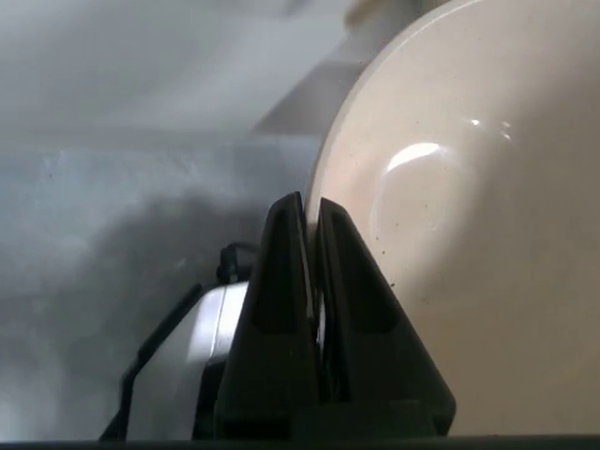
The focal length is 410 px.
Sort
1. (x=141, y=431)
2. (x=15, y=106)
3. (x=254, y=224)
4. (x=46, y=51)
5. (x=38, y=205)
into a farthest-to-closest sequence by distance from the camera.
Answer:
(x=254, y=224)
(x=38, y=205)
(x=141, y=431)
(x=15, y=106)
(x=46, y=51)

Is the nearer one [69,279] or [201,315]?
[201,315]

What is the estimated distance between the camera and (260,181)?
819 mm

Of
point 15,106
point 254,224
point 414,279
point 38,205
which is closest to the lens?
point 414,279

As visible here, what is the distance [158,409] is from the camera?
495 mm

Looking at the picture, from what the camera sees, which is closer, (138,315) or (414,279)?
(414,279)

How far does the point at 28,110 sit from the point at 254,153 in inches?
18.01

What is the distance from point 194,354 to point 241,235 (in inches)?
12.59

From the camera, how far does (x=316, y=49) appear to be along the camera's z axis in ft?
1.119

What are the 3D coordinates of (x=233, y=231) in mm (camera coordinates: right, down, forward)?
(-130, 13, 788)

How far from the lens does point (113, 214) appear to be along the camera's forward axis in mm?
695

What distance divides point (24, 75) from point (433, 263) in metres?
0.343

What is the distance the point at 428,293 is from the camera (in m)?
0.194

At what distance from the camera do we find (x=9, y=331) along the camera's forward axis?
62.2 cm

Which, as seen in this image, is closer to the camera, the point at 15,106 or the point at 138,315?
the point at 15,106

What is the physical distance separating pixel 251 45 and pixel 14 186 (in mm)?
531

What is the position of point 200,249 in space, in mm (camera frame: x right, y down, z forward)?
(-187, 46, 760)

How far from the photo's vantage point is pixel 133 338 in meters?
0.706

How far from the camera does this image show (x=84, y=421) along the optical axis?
0.669 metres

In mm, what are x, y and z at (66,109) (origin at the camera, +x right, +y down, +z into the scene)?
(-241, -120, 409)

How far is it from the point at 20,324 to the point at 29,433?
0.179m

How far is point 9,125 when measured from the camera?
0.438 metres

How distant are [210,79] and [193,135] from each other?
20.9 centimetres
